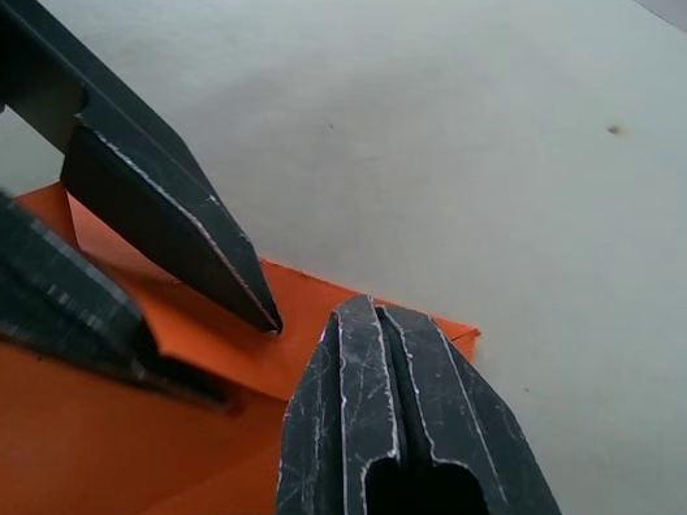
1. How far into the scene is point (484, 174), counting from the camera?
1. 220 mm
2. 85 mm
3. 137 mm
4. 354 mm
3
2. In this image, is point (68, 61) over 200 mm away from the camera?
1. No
2. Yes
1
3. depth check: point (642, 390) vs point (262, 199), which is farther
1. point (262, 199)
2. point (642, 390)
1
4. So is point (290, 86) further from the camera than 400 mm, would you say?
1. Yes
2. No
2
5. Compute the depth of point (593, 375) in camera coordinates.
1. 106 mm
2. 49 mm
3. 228 mm
1
6. Point (593, 375) to point (642, 390), how far (millimeters)?
10 mm
